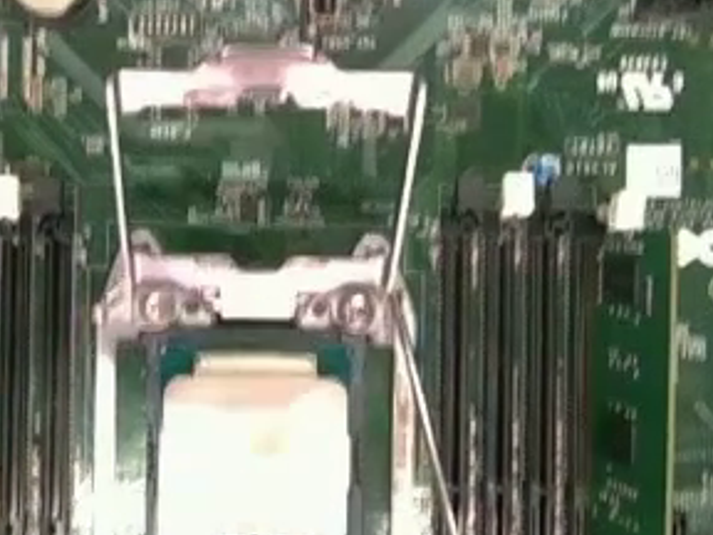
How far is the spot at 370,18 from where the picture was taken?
23.6 cm.
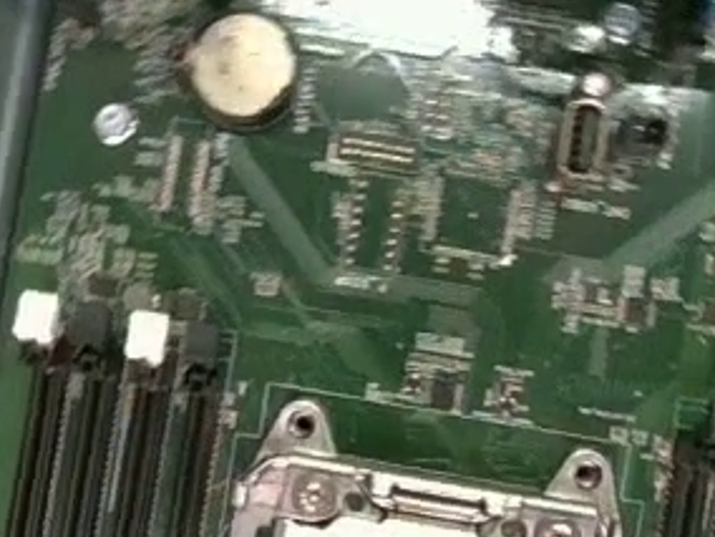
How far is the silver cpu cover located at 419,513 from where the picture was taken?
18.6 cm.
